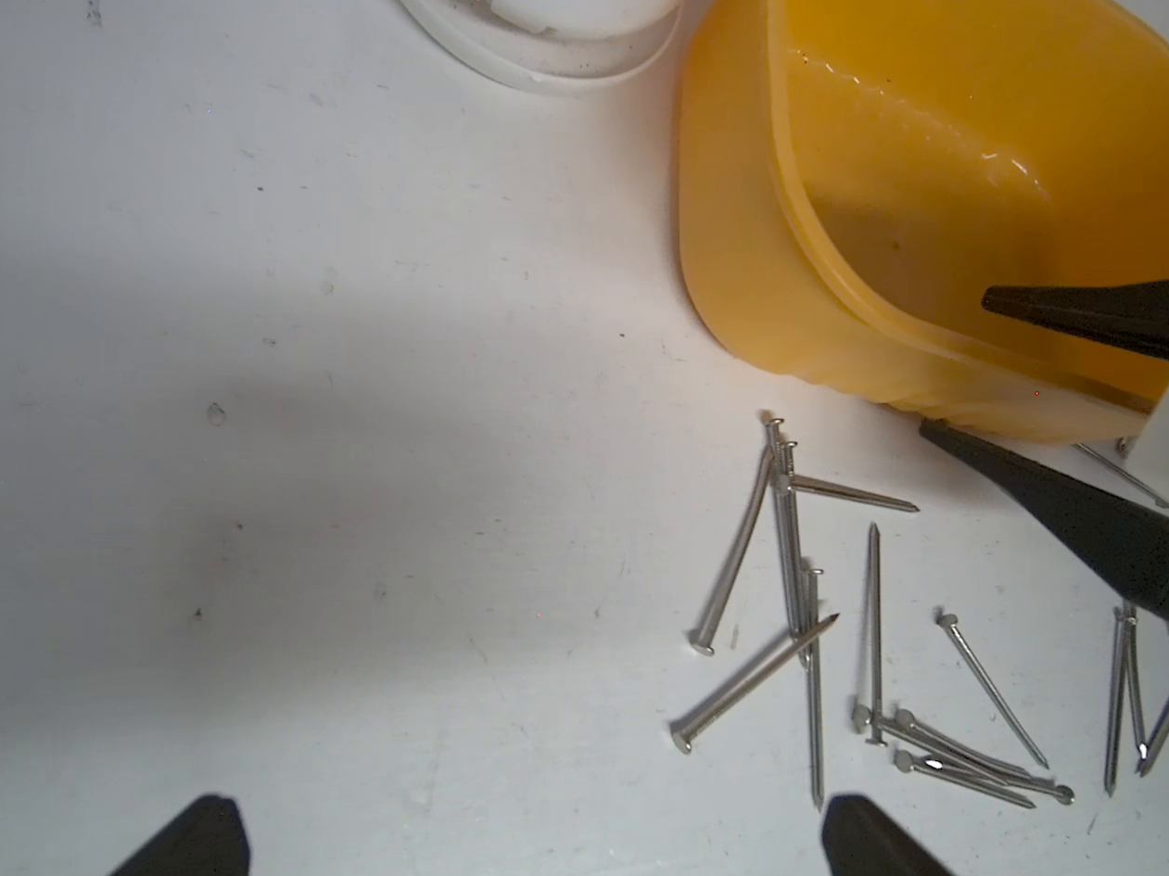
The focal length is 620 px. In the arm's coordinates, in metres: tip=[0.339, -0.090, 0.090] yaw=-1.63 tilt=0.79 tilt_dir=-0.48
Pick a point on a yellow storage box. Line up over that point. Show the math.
Yellow storage box: at (739, 243)
Where the gripper would land: (427, 740)
Error right in the picture ≈ 0.078 m
Error up in the picture ≈ 0.132 m
Picture right, in the arm's axes = (cos(yaw), sin(yaw)) = (cos(-1.63), sin(-1.63)) = (-0.059, -0.998)
Picture up, in the arm's axes = (-sin(yaw), cos(yaw)) = (0.998, -0.059)
Move = error right * picture right + error up * picture up = 0.078 * (-0.059, -0.998) + 0.132 * (0.998, -0.059) = (0.127, -0.086) m
New position = tip + move = (0.339, -0.090) + (0.127, -0.086) = (0.466, -0.176) m
Length of the move = sqrt(0.127^2 + (-0.086)^2) = 0.153 m
Lined up already (within 0.02 m)? 0.153 >= 0.02, so no
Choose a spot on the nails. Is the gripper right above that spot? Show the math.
Nails: at (875, 619)
Where the gripper would land: (427, 740)
Error right in the picture ≈ 0.162 m
Error up in the picture ≈ 0.031 m
Picture right, in the arm's axes = (cos(yaw), sin(yaw)) = (cos(-1.63), sin(-1.63)) = (-0.059, -0.998)
Picture up, in the arm's axes = (-sin(yaw), cos(yaw)) = (0.998, -0.059)
Move = error right * picture right + error up * picture up = 0.162 * (-0.059, -0.998) + 0.031 * (0.998, -0.059) = (0.021, -0.164) m
New position = tip + move = (0.339, -0.090) + (0.021, -0.164) = (0.360, -0.254) m
Length of the move = sqrt(0.021^2 + (-0.164)^2) = 0.165 m
Lined up (within 0.02 m)? 0.165 >= 0.02, so no
